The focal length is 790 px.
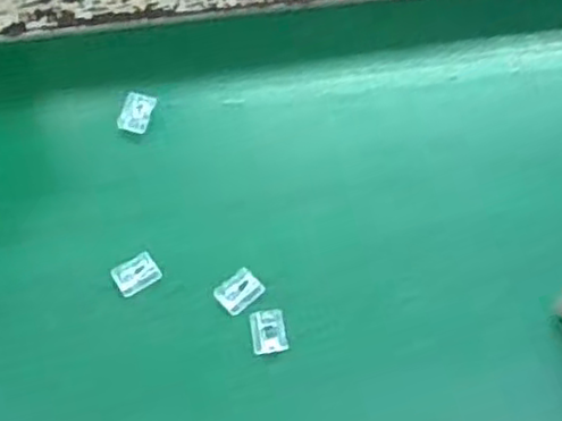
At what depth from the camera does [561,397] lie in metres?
0.380

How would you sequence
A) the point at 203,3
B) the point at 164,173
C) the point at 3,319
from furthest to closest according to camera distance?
1. the point at 203,3
2. the point at 164,173
3. the point at 3,319

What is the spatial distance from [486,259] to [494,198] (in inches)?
1.36

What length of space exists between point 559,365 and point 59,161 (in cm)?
27.0

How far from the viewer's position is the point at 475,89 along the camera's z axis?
44.4cm

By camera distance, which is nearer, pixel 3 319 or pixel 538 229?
pixel 3 319

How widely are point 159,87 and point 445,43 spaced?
165mm

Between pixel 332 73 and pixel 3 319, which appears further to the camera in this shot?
pixel 332 73

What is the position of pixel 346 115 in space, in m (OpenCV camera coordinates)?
(0.036, -0.052, 0.432)

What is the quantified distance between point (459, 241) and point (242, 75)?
0.147 metres

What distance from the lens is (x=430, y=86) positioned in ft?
1.455

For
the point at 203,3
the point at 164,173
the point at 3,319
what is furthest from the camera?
the point at 203,3

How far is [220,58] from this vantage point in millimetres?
440

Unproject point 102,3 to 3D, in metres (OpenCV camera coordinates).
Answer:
(-0.102, -0.118, 0.453)

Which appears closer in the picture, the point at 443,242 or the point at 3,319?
the point at 3,319

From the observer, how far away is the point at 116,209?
1.313ft

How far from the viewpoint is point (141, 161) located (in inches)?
16.22

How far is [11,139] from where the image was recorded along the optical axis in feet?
1.362

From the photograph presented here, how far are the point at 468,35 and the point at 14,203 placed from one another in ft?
0.885

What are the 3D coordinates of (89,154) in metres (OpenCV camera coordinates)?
(-0.101, -0.029, 0.414)

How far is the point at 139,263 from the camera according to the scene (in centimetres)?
38.2

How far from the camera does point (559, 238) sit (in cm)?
42.0
